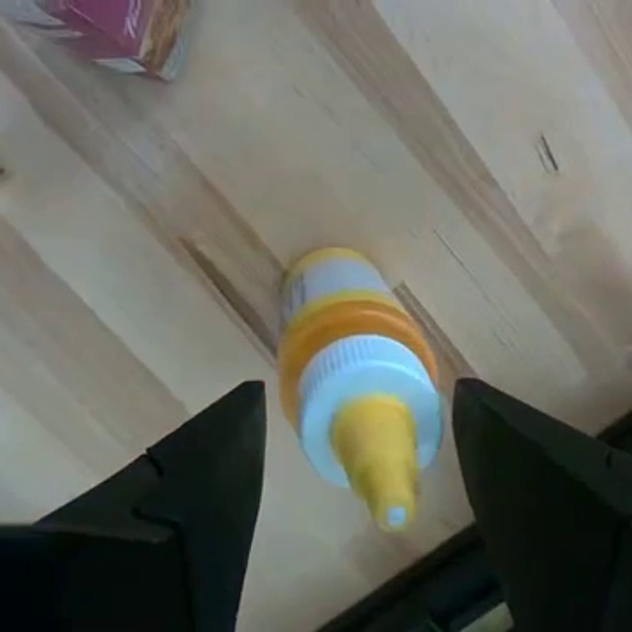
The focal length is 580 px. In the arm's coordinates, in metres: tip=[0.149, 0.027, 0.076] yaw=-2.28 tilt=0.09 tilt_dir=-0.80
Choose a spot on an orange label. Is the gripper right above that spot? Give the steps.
Orange label: at (329, 320)
Where the gripper would land: (372, 410)
Gap right in the image: about -0.008 m
Gap up in the image: about 0.013 m
Image right, in the arm's axes = (cos(yaw), sin(yaw)) = (cos(-2.28), sin(-2.28)) = (-0.651, -0.759)
Image up, in the arm's axes = (-sin(yaw), cos(yaw)) = (0.759, -0.651)
Move = gap right * image right + gap up * image up = -0.008 * (-0.651, -0.759) + 0.013 * (0.759, -0.651) = (0.015, -0.002) m
Target = tip + move = (0.149, 0.027) + (0.015, -0.002) = (0.164, 0.025) m
Distance to move = sqrt(0.015^2 + (-0.002)^2) = 0.015 m
Lined up (within 0.02 m)? 0.015 < 0.02, so yes
